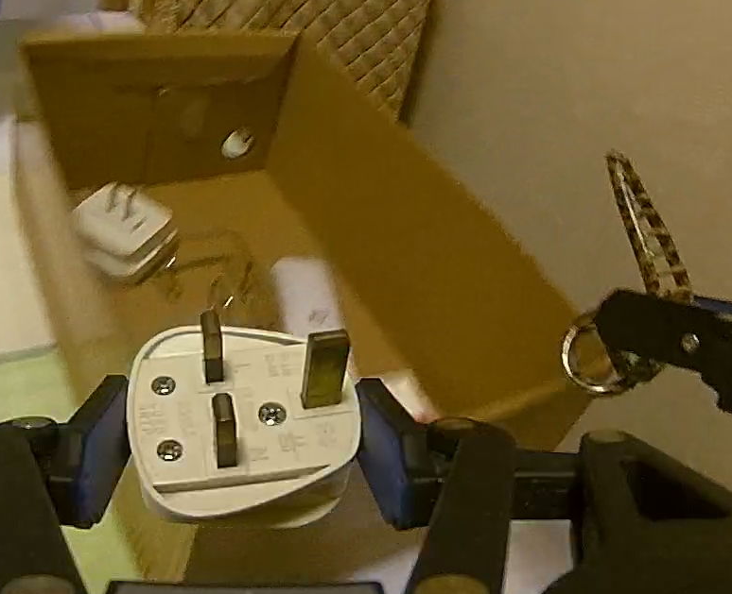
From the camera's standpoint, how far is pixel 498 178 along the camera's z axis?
1.00 m

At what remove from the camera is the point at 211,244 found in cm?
49.2

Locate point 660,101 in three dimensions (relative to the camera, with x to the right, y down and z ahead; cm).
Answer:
(36.2, -22.3, 77.8)

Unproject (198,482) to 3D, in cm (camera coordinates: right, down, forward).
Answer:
(-3.1, 3.6, 12.8)

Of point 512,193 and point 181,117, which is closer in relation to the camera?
point 181,117

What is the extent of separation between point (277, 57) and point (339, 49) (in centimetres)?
40.5

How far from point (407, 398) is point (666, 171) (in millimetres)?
541

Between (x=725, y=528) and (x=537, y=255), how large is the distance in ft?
3.06

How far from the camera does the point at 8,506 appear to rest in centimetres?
7.4

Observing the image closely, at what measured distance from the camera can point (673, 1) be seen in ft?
2.38

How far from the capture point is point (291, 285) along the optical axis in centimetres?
46.0

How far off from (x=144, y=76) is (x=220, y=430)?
0.38 m

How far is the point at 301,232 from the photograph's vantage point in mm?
534

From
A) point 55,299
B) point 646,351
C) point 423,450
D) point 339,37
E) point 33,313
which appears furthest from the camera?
point 339,37

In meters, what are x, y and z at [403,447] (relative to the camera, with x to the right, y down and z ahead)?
(0.007, 0.025, 0.116)

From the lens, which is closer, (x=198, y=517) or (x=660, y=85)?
(x=198, y=517)

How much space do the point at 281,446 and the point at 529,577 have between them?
29.1cm

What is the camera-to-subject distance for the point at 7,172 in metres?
0.48

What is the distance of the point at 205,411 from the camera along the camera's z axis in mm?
136

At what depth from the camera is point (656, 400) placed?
2.893ft

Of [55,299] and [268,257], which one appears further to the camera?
[268,257]

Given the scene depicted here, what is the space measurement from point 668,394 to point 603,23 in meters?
0.48

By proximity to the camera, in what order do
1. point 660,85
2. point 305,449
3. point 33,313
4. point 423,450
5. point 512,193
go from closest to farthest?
1. point 423,450
2. point 305,449
3. point 33,313
4. point 660,85
5. point 512,193
